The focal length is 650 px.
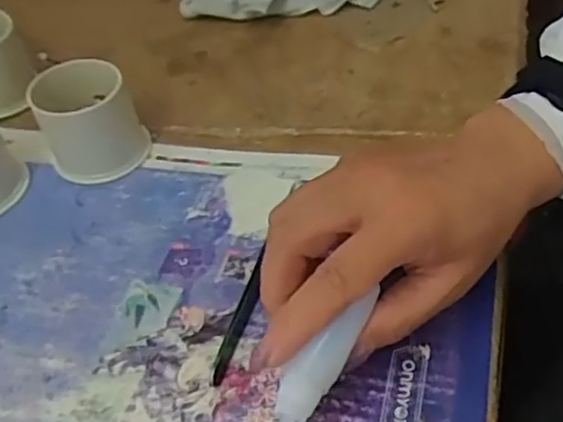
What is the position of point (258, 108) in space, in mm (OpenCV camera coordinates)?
(-14, -66, 429)

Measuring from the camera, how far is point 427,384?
0.907 ft

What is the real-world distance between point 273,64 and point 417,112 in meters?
0.121

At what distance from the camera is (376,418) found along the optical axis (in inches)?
10.62

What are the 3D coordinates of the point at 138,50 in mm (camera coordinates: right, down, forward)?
(-102, -117, 495)

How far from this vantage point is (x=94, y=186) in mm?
396

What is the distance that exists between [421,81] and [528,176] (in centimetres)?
16.3

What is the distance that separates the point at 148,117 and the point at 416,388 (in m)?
0.249

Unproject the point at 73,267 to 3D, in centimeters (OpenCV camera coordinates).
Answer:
(-10.6, 2.9, 35.5)

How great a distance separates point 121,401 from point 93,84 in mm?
195

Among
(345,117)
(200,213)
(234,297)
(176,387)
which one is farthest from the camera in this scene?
(345,117)

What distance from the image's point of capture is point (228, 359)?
0.302 meters

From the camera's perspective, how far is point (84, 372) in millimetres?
310

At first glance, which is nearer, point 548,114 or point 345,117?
point 548,114

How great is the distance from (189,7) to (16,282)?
0.846 feet

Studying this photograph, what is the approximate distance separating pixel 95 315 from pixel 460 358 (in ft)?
0.582

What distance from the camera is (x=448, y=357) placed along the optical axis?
0.284 metres

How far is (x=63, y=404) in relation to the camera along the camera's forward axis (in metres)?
0.300

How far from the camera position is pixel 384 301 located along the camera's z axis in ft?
0.875

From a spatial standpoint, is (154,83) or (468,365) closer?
(468,365)

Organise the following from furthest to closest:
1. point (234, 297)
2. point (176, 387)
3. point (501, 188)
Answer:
point (234, 297), point (176, 387), point (501, 188)

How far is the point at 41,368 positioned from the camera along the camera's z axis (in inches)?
12.45

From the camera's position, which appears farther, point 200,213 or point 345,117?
point 345,117
